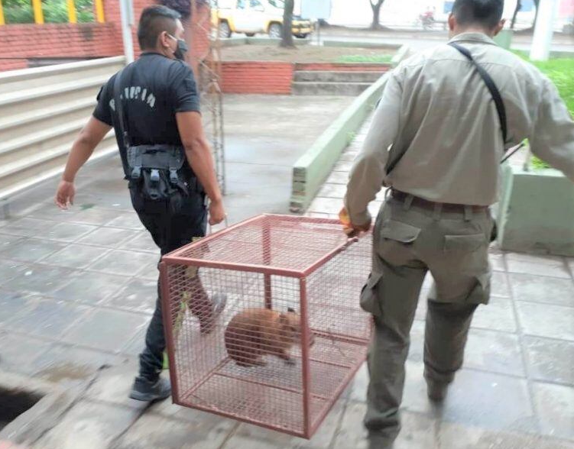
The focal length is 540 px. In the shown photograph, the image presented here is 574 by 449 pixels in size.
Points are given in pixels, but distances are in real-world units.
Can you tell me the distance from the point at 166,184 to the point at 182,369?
3.11 ft

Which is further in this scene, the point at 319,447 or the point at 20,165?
the point at 20,165

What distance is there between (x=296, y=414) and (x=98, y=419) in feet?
3.38

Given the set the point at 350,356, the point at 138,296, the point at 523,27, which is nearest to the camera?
the point at 350,356

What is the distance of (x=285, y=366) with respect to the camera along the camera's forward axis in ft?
9.17

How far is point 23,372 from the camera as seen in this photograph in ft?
10.4

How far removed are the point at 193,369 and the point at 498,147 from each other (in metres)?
1.83

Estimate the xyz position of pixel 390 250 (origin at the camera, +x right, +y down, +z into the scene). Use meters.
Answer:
(0.44, 0.11, 2.27)

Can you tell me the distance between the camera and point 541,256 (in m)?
4.60

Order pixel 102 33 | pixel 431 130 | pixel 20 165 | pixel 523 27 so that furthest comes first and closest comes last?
pixel 523 27 > pixel 102 33 > pixel 20 165 > pixel 431 130

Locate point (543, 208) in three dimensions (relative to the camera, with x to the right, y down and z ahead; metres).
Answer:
(2.12, -0.13, 4.47)

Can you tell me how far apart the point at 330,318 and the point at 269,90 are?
476 inches

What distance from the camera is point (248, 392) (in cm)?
283

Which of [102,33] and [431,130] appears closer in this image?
[431,130]

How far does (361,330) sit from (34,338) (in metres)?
2.11

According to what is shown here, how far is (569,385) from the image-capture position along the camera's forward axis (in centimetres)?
299

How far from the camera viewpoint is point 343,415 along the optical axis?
9.04 feet

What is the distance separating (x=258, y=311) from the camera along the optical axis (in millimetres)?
2641

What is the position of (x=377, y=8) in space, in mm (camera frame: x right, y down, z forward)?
(6503, -15627, 38825)

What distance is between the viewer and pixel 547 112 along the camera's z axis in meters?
2.18

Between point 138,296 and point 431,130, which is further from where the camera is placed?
point 138,296

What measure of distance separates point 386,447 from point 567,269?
108 inches

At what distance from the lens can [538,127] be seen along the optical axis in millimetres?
2230
